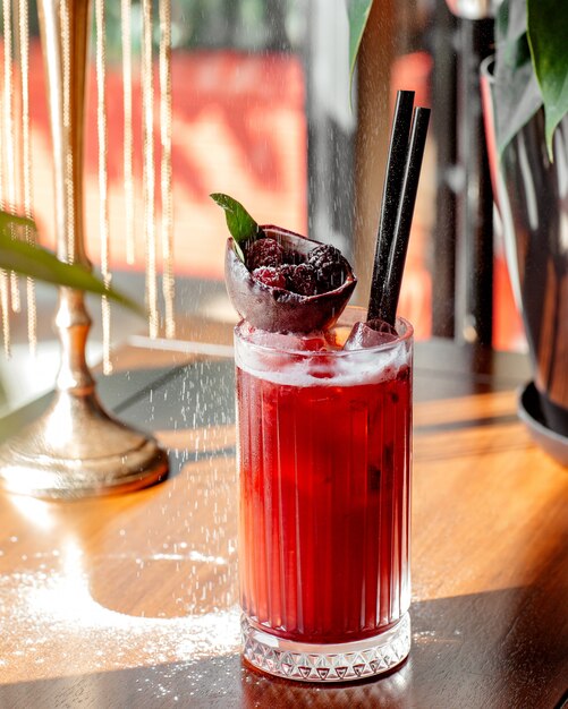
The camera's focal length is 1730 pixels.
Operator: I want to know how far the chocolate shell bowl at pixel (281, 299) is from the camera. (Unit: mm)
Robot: approx. 689 millimeters
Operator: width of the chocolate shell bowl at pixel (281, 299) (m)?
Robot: approx. 0.050 meters
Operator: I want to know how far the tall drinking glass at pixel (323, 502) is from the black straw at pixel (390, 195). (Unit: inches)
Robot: approx. 5.1 inches
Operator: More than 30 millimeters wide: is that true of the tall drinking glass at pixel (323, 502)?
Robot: yep
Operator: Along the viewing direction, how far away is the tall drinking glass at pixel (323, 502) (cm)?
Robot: approx. 71.9 centimeters
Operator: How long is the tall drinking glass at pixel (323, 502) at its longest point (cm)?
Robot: approx. 15.5 centimeters
